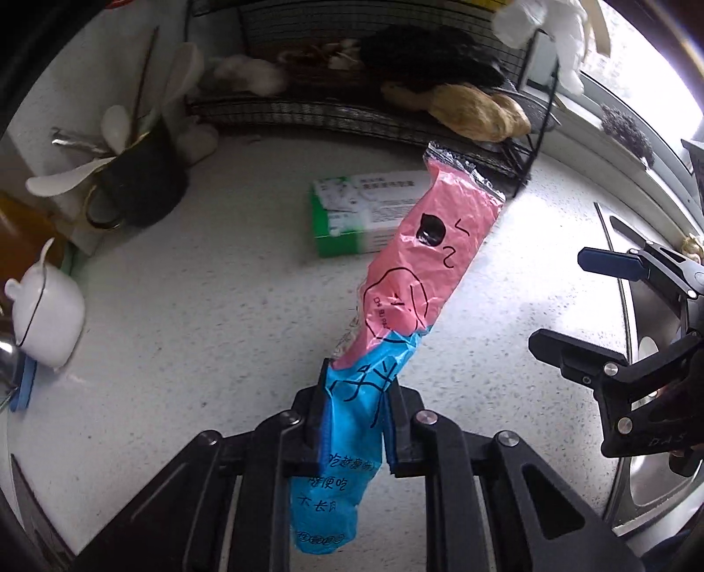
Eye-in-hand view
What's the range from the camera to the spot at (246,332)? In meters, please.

0.181 m.

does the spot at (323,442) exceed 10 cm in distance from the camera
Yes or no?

No.

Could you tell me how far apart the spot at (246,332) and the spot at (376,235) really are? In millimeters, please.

116 mm.

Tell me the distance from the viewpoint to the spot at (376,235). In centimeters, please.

19.0 cm.

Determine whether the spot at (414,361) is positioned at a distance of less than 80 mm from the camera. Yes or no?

No.

